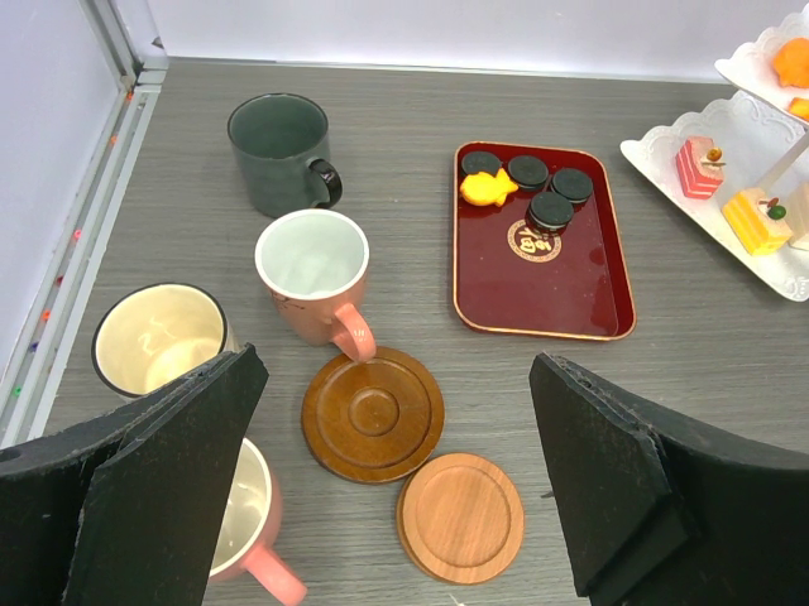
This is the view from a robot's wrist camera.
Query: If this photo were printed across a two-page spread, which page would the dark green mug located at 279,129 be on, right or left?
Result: Left
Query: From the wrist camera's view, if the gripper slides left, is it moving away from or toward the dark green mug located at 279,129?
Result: Toward
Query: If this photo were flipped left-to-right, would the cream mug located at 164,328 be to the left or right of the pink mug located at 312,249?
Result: Right
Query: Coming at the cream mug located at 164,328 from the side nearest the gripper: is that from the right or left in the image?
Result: Right
